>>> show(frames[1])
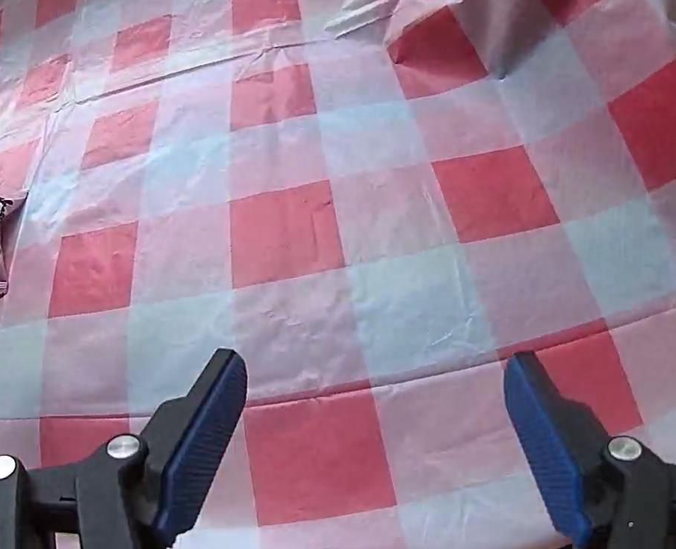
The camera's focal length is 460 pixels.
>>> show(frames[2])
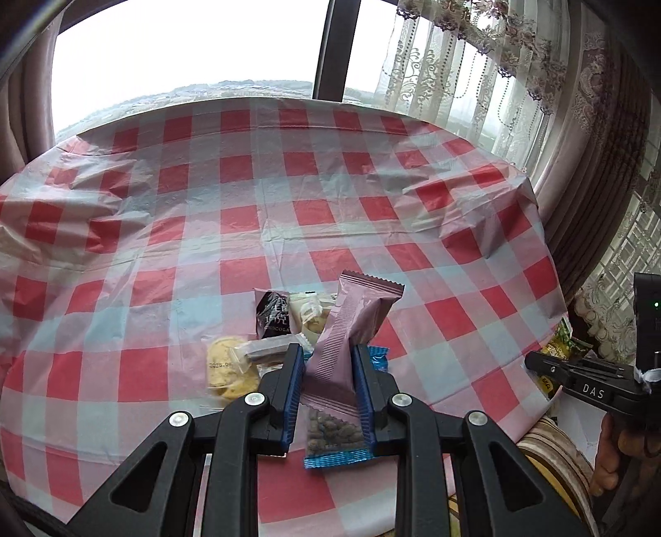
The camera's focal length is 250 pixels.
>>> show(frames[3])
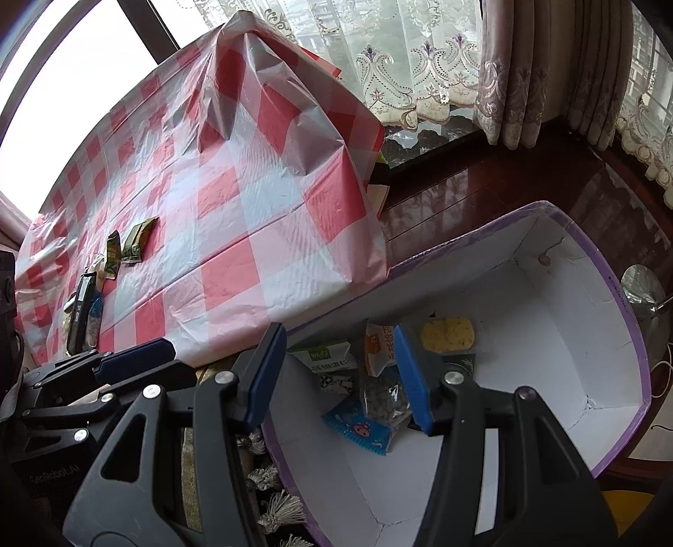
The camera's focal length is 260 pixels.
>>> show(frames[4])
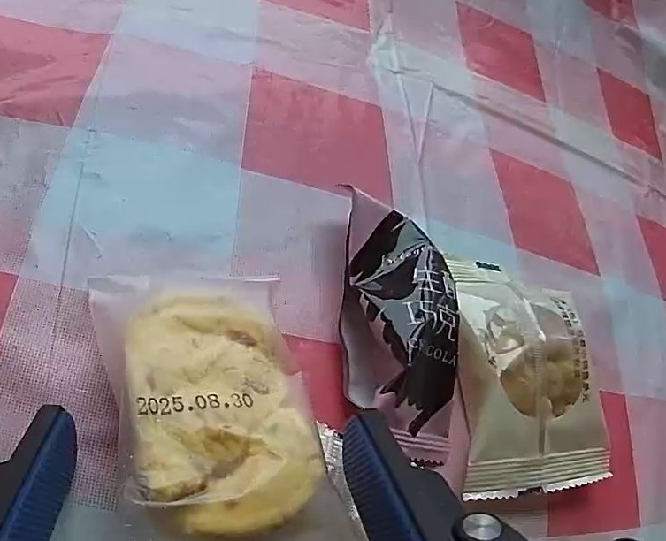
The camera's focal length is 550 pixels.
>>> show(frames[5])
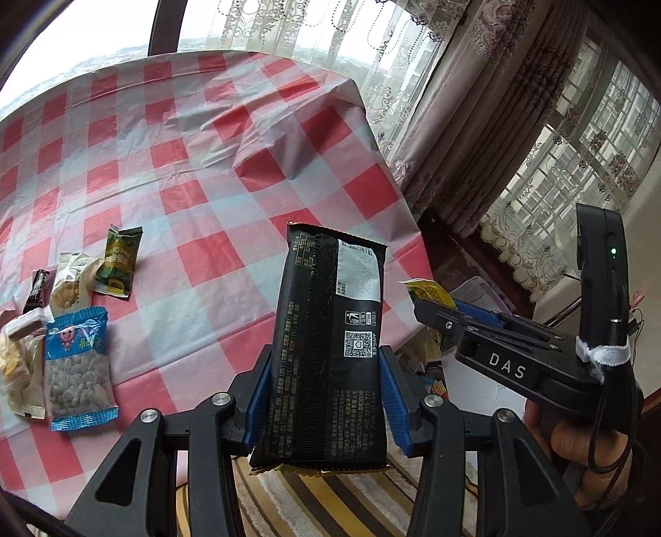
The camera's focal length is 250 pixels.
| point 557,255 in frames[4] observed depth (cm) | 22 |
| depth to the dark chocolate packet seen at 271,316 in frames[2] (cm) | 22 |
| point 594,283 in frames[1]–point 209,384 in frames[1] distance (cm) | 18 |
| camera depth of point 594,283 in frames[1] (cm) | 20 |
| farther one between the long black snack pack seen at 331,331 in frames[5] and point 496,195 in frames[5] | point 496,195 in frames[5] |
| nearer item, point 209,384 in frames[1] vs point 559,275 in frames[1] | point 209,384 in frames[1] |
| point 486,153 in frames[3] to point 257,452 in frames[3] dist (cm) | 123 |
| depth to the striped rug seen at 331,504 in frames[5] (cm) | 10 |
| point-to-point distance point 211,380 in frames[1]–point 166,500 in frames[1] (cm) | 4 |
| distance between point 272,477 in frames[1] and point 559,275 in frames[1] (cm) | 16 |
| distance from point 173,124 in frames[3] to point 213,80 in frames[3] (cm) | 21 |
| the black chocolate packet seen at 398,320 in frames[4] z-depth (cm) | 14 |
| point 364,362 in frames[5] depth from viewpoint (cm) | 11 |
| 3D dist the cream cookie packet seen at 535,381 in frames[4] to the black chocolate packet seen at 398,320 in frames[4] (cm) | 5 |
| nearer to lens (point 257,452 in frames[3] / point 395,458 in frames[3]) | point 257,452 in frames[3] |
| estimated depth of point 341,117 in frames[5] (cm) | 29 |
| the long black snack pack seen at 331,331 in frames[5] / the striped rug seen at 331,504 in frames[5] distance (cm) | 10 |
